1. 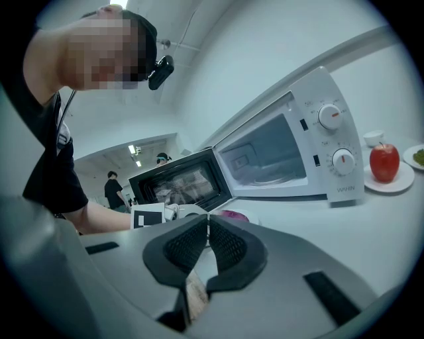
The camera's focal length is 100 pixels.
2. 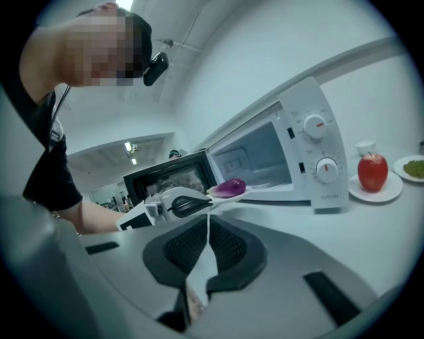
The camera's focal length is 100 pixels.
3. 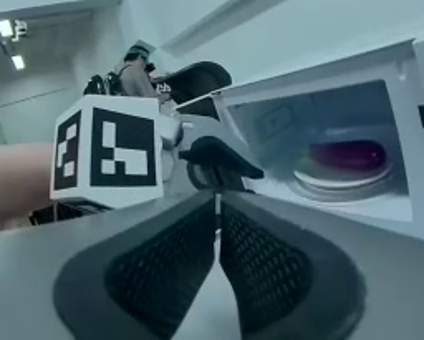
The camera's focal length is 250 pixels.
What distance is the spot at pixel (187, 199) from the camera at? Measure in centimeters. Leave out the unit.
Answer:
11.4
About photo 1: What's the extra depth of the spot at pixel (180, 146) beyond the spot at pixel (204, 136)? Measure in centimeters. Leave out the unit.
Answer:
60.8
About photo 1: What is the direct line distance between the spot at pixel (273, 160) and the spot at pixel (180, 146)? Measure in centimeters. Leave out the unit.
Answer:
253.5
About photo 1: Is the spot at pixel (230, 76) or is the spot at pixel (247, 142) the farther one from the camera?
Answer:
spot at pixel (230, 76)
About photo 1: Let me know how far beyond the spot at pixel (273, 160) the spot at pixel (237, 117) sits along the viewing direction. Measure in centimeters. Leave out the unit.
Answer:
91.1
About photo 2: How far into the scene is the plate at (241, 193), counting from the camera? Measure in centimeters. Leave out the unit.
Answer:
22.0
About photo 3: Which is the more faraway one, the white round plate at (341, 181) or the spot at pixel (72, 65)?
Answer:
spot at pixel (72, 65)
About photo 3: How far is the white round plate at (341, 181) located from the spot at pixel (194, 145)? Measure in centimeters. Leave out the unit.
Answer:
26.6
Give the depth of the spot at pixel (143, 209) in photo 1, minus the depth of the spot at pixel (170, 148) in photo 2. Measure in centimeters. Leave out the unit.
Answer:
-310.8
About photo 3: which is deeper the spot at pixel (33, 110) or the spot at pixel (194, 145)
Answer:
spot at pixel (33, 110)
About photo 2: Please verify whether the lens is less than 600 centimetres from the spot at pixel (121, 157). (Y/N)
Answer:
Y
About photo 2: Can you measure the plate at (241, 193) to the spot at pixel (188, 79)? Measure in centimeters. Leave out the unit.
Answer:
258.7
